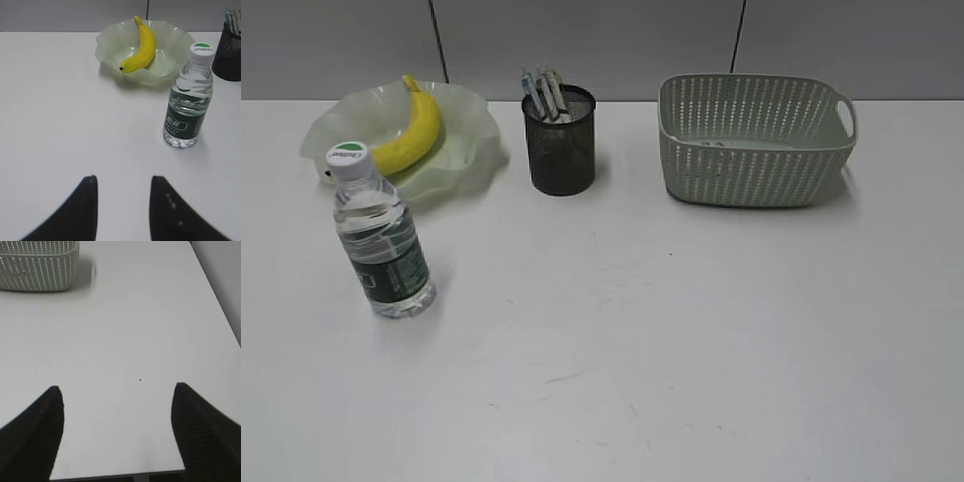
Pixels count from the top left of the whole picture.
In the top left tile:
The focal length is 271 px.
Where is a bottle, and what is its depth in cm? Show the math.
Location: (188, 105)
Edge pixels: (170, 88), (210, 101)
Apparent size = √((210 − 170)² + (101 − 88)²) = 42 px
Actual size ≈ 5.8 cm
Distance = focal length × actual size ÷ apparent size = 271 × 5.8 ÷ 42 = 37.4 cm
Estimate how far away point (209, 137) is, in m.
0.469
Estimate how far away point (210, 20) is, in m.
0.695
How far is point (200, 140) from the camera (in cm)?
46.4
